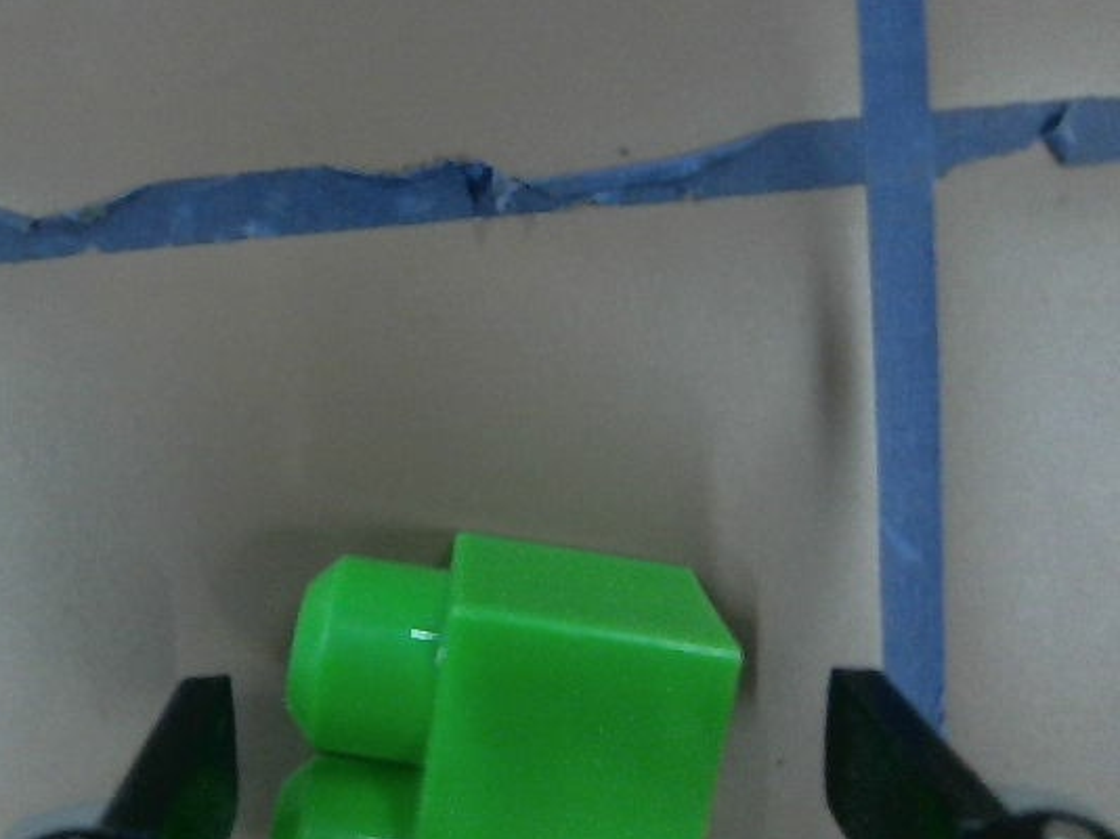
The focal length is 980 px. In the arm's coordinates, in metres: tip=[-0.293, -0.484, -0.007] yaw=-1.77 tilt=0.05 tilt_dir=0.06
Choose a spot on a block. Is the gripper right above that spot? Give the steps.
Block: pixel (512, 701)
Where the gripper would land: (524, 695)
Offset right in the image ≈ -0.003 m
Offset up in the image ≈ 0.014 m
Image right, in the arm's axes = (cos(yaw), sin(yaw)) = (cos(-1.77), sin(-1.77)) = (-0.198, -0.980)
Image up, in the arm's axes = (-sin(yaw), cos(yaw)) = (0.980, -0.198)
Move = offset right * image right + offset up * image up = -0.003 * (-0.198, -0.980) + 0.014 * (0.980, -0.198) = (0.014, 0.000) m
Goal = tip + move = (-0.293, -0.484) + (0.014, 0.000) = (-0.279, -0.484) m
Length of the move = sqrt(0.014^2 + 0.000^2) = 0.014 m
Lined up (within 0.02 m)? 0.014 < 0.02, so yes
